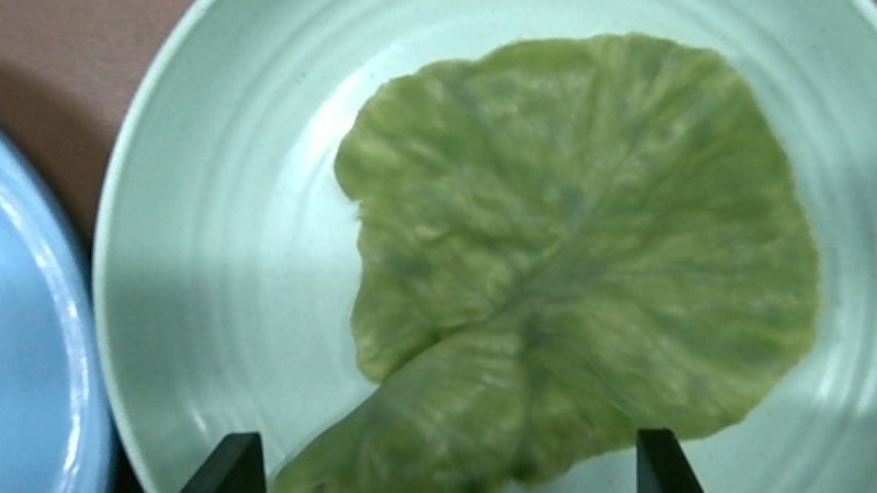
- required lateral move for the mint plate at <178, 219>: left
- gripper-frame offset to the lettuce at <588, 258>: right: 3.2 centimetres, up: 4.1 centimetres and forward: 1.0 centimetres
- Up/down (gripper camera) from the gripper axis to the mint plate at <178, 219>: up
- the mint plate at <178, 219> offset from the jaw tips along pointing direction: 1.3 centimetres
